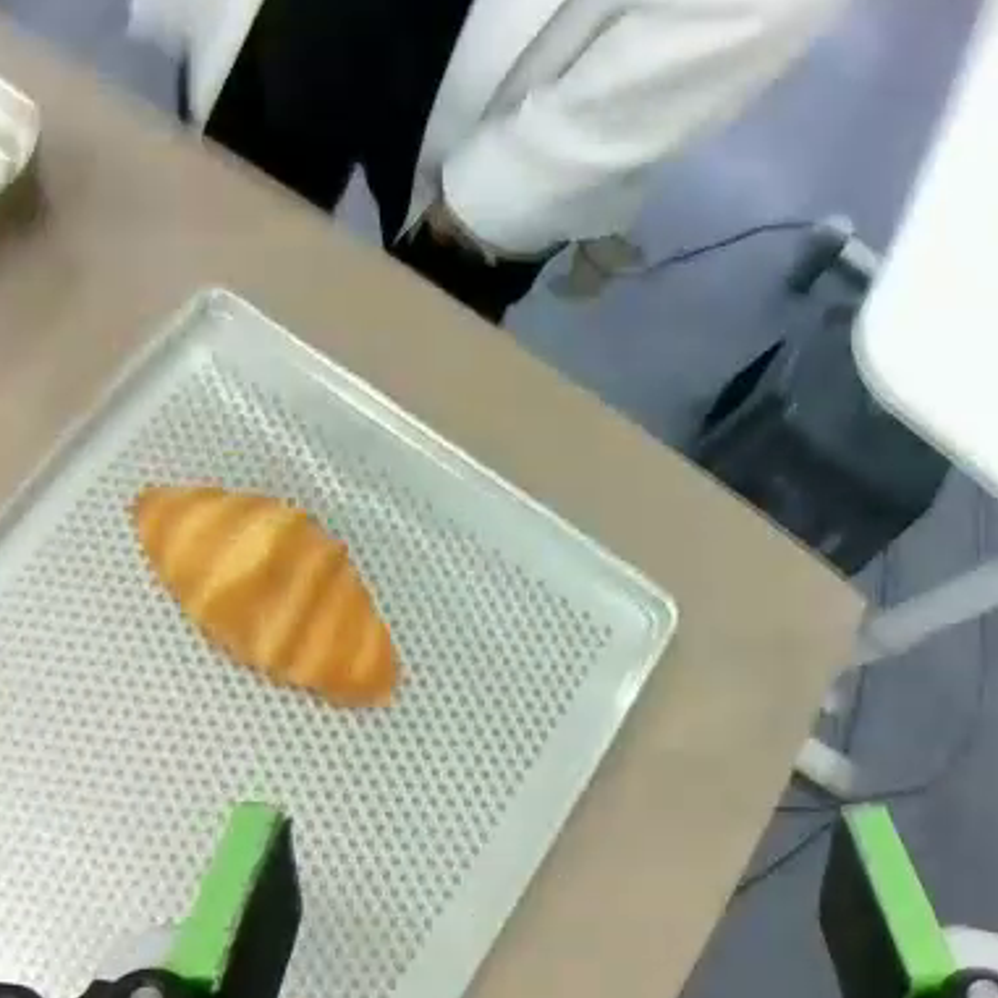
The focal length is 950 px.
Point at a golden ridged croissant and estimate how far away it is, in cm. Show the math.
Pixel: (271, 585)
Opposite edges: (221, 648), (318, 527)
Size in the image = √((318 - 221)² + (648 - 527)²) = 155 px
Physical size ≈ 6.9 cm
Distance from the camera = focal length × physical size / size in the image = 950 × 6.9 / 155 = 42.3 cm
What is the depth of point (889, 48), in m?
2.23
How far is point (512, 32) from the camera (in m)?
0.49
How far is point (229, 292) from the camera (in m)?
0.49
